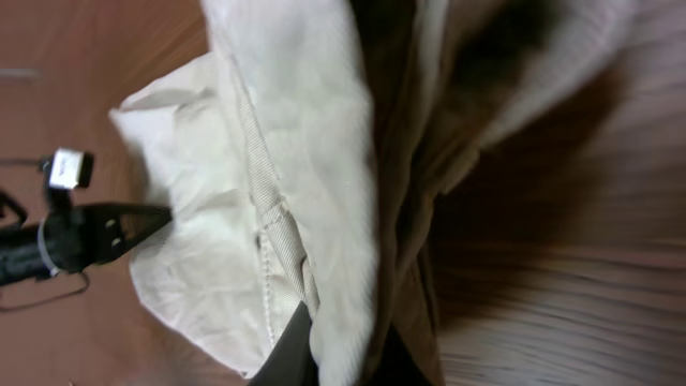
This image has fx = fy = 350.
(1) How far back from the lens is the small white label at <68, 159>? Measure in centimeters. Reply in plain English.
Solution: Relative to the camera, the small white label at <68, 159> sits at a depth of 37.0 centimeters.
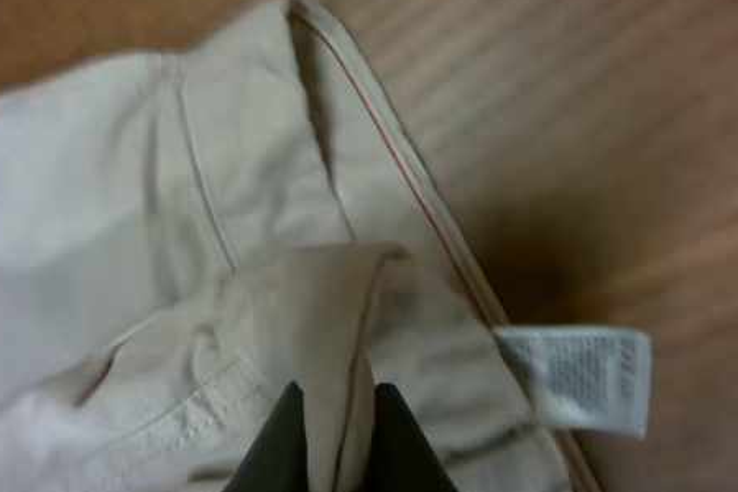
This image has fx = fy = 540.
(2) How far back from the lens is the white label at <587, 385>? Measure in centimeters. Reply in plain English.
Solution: Relative to the camera, the white label at <587, 385> sits at a depth of 16.6 centimeters.
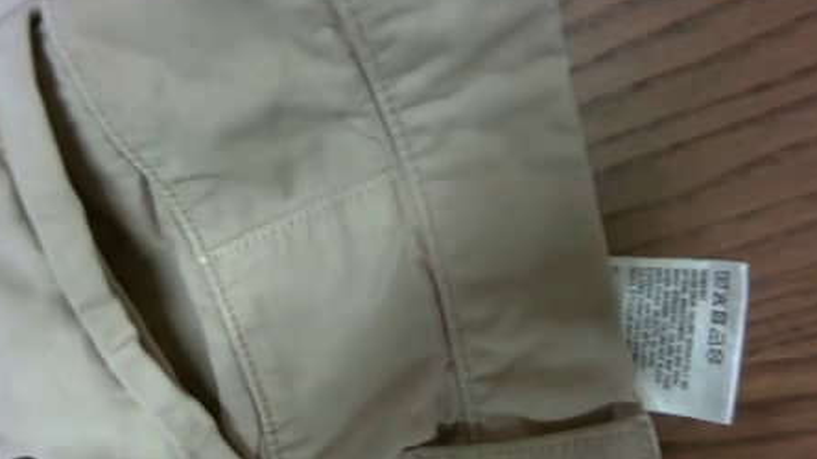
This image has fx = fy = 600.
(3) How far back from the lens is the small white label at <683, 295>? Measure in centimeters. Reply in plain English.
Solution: Relative to the camera, the small white label at <683, 295> sits at a depth of 15.8 centimeters.
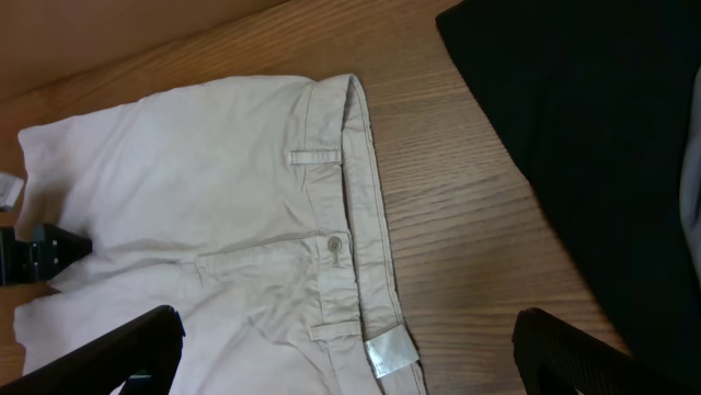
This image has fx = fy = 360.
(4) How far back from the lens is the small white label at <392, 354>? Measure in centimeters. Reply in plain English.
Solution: Relative to the camera, the small white label at <392, 354> sits at a depth of 35.9 centimeters.
